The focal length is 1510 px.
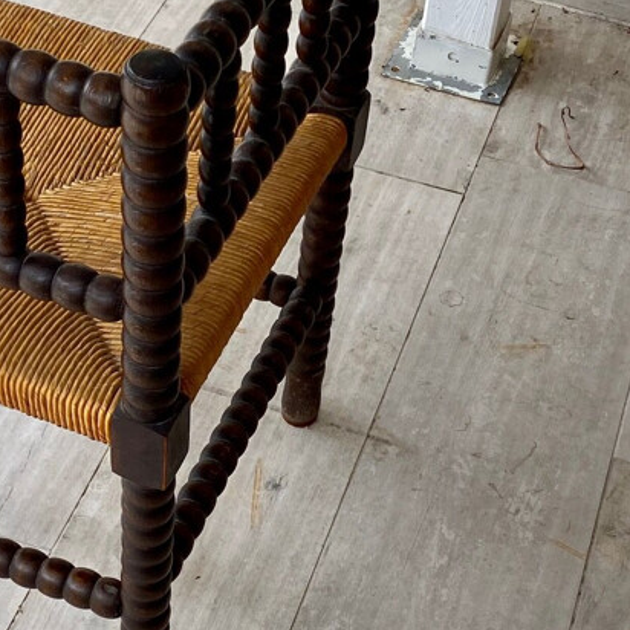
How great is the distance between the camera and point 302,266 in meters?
1.55

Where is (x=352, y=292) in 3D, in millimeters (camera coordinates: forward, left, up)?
(1904, -47, 28)

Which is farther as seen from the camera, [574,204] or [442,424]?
[574,204]

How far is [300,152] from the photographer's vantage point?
134cm

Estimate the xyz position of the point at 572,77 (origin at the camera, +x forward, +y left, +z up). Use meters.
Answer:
(2.29, -0.38, 0.36)

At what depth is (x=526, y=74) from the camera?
2.29 m

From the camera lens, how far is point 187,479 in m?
1.51

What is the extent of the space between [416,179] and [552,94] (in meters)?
0.31

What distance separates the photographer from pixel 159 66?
88 cm

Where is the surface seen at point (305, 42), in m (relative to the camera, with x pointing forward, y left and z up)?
(1.23, 0.01, 0.22)

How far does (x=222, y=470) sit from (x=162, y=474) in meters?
0.27

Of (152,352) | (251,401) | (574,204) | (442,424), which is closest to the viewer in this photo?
(152,352)

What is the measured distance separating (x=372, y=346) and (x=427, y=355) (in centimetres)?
7

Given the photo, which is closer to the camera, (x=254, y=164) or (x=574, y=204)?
(x=254, y=164)

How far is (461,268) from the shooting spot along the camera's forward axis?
1.96m

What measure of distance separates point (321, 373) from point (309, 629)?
0.30 meters

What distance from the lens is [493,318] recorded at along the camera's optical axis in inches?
74.4

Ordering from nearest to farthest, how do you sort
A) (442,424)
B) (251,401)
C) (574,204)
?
(251,401)
(442,424)
(574,204)

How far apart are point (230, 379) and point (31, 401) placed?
655mm

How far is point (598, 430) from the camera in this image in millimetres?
1774

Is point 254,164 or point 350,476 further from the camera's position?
point 350,476

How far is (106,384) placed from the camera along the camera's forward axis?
1.12 metres

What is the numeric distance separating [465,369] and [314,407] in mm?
213
